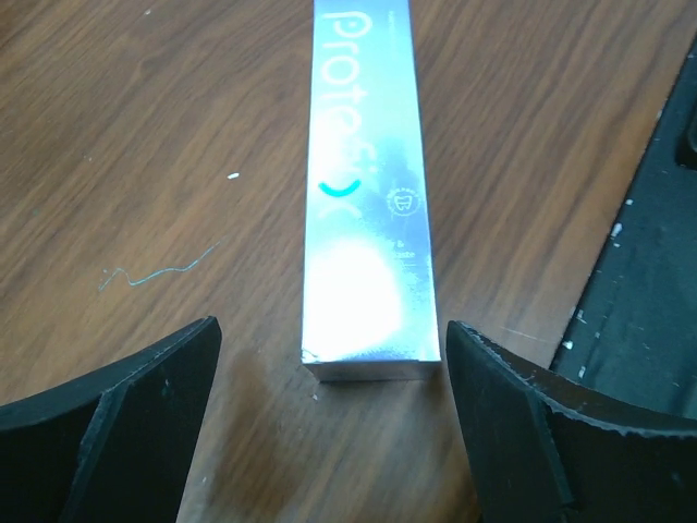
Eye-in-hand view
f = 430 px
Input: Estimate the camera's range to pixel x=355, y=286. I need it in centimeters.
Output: 13.6 cm
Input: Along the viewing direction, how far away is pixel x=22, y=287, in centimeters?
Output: 18.7 cm
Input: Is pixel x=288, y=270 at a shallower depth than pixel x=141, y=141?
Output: yes
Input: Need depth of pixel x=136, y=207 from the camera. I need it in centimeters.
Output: 20.0 cm
